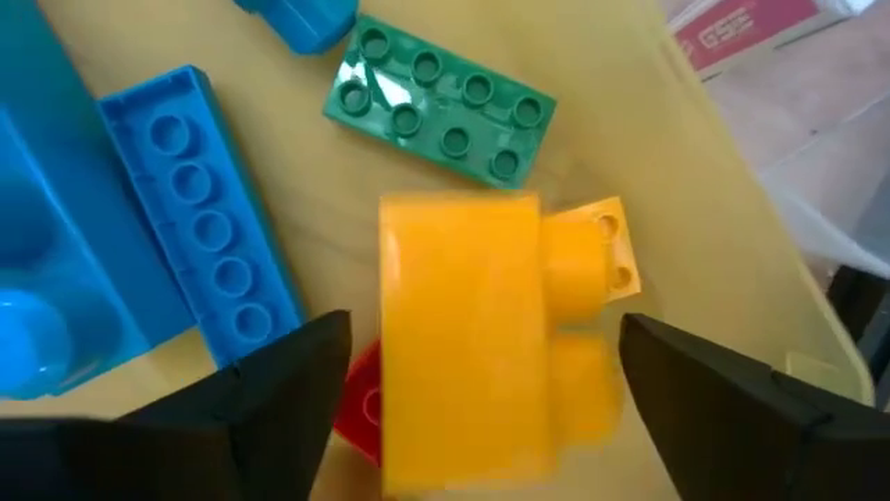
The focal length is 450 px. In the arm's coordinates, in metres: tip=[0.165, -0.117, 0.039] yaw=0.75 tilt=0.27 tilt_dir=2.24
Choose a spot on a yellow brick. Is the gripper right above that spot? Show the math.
Yellow brick: pixel (479, 347)
Where the gripper would land: (489, 330)
Gap right in the image: about -0.004 m
Gap up in the image: about -0.002 m
Image right, in the arm's axes = (cos(yaw), sin(yaw)) = (cos(0.75), sin(0.75)) = (0.732, 0.682)
Image up, in the arm's axes = (-sin(yaw), cos(yaw)) = (-0.682, 0.732)
Move = gap right * image right + gap up * image up = -0.004 * (0.732, 0.682) + (-0.002) * (-0.682, 0.732) = (-0.002, -0.004) m
Goal = tip + move = (0.165, -0.117) + (-0.002, -0.004) = (0.163, -0.121) m
Distance to move = sqrt((-0.002)^2 + (-0.004)^2) = 0.004 m
Lined up (within 0.02 m)? 0.004 < 0.02, so yes
